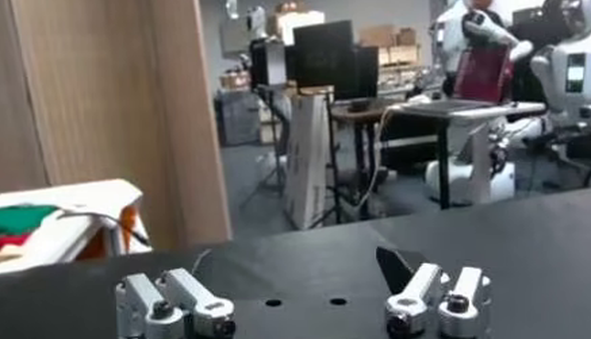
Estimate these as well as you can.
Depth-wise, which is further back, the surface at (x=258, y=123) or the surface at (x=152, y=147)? the surface at (x=258, y=123)
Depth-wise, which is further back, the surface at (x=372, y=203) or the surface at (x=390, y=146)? the surface at (x=390, y=146)
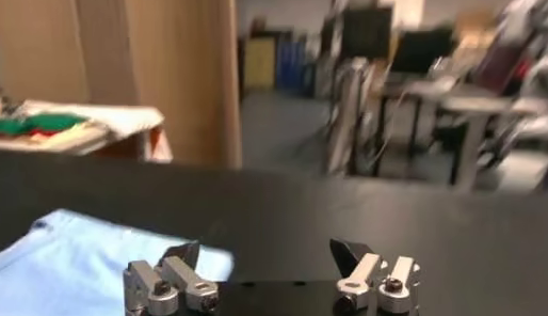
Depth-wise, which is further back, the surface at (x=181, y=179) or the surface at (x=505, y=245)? the surface at (x=181, y=179)
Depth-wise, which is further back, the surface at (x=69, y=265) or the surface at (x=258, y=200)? the surface at (x=258, y=200)
